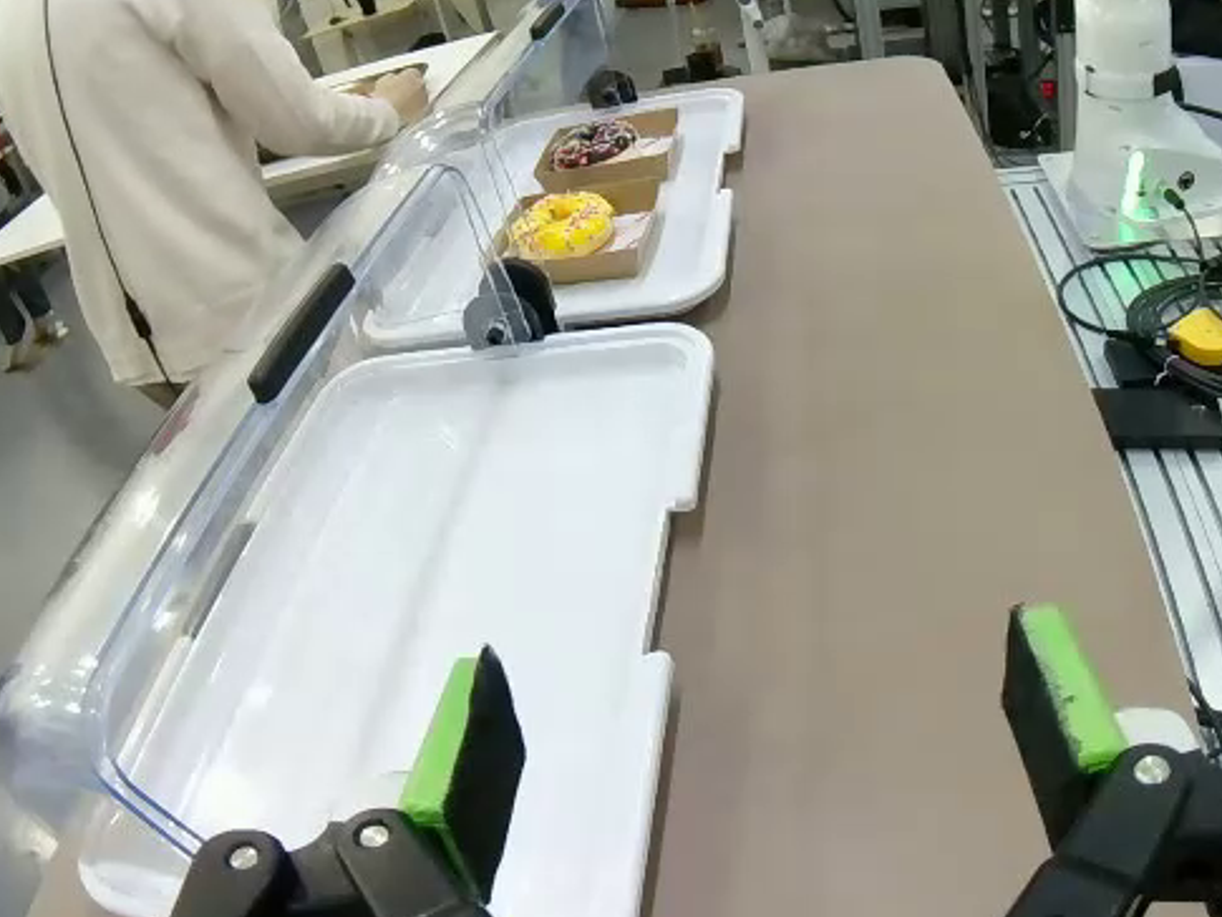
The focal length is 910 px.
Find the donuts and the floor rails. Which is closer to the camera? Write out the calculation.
Donuts: pixel (558, 222), depth ≈ 79.4 cm
Floor rails: pixel (1185, 537), depth ≈ 59.8 cm
Compare the depths: 59.8 < 79.4
Closer: floor rails
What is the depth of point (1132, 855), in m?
0.072
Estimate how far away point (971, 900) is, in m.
0.315
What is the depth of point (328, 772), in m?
0.411
